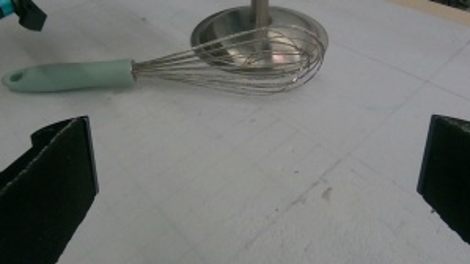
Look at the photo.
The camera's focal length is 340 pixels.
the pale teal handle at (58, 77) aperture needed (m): 0.024
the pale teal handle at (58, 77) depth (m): 0.305
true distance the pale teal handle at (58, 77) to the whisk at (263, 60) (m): 0.190
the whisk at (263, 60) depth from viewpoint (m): 0.334
